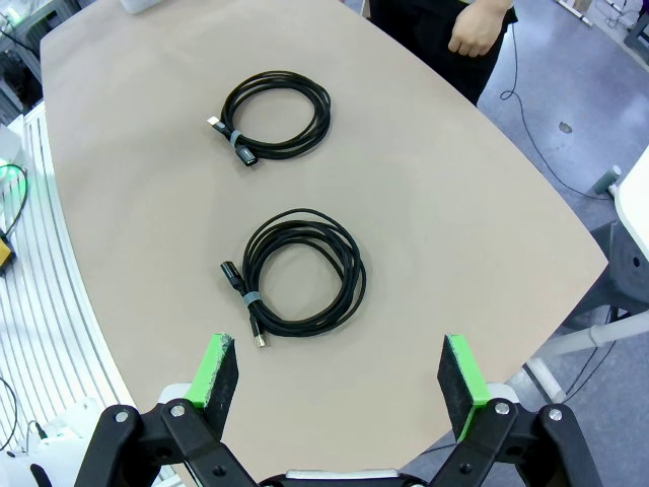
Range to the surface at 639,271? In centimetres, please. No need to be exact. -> Roughly 85 cm from the viewpoint.
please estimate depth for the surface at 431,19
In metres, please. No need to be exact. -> Estimated at 0.61 m.
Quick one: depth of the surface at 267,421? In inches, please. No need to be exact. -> It's 14 in away.
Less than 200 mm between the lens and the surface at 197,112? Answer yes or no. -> No.
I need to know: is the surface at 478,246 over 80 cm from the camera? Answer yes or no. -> No.
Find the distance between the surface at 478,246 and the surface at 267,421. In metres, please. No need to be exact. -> About 0.31 m, straight-line.
